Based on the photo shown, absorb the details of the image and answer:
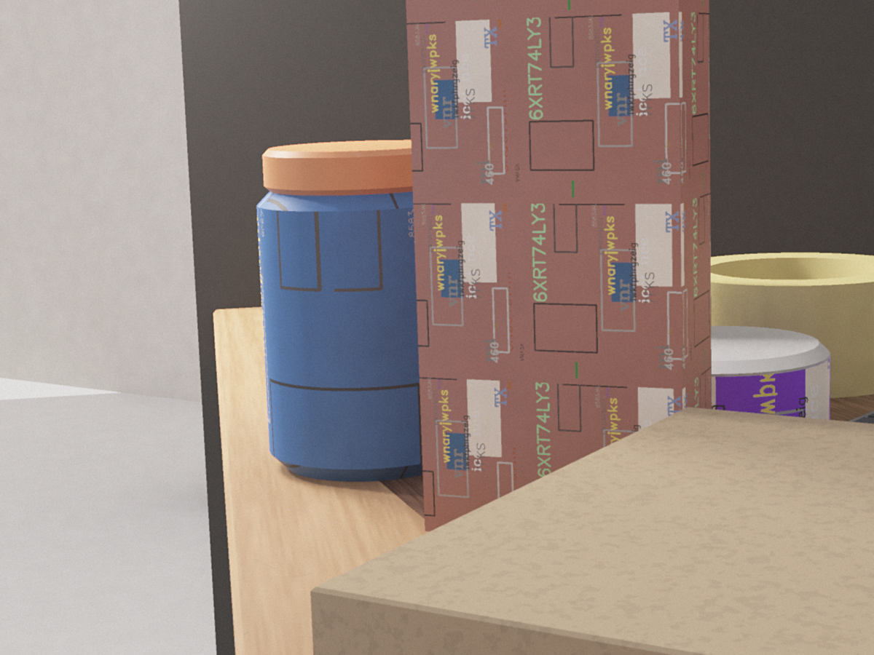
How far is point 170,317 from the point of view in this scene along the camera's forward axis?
4.84m

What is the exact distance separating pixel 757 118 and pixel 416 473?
0.52 meters

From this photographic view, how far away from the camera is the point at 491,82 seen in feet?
1.60

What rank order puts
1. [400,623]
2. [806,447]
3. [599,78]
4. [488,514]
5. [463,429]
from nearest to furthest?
[400,623], [488,514], [806,447], [599,78], [463,429]

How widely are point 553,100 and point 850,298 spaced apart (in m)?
0.26

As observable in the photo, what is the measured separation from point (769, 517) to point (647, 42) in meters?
0.16

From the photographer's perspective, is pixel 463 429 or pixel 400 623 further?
pixel 463 429

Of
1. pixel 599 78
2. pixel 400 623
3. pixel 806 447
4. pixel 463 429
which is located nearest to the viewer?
pixel 400 623

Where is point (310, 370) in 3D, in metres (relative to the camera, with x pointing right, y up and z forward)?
(-0.044, -0.015, 0.580)

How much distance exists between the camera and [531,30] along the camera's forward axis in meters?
0.48

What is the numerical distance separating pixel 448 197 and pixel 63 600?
2723 mm

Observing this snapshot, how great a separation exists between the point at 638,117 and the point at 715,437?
9.6 cm

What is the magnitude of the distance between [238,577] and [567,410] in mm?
108

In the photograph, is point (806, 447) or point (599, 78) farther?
point (599, 78)

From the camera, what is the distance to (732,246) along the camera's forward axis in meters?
1.05

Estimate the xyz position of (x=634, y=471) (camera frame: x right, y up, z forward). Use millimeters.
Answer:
(48, -35, 407)

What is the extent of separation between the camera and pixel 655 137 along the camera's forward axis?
0.47 meters

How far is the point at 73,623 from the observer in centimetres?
295.0

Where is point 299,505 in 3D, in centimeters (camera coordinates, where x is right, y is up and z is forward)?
(-4.6, -6.0, 56.0)

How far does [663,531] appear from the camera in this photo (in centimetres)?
35.6

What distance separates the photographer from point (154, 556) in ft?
10.94

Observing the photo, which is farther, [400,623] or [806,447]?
[806,447]

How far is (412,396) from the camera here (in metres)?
0.58
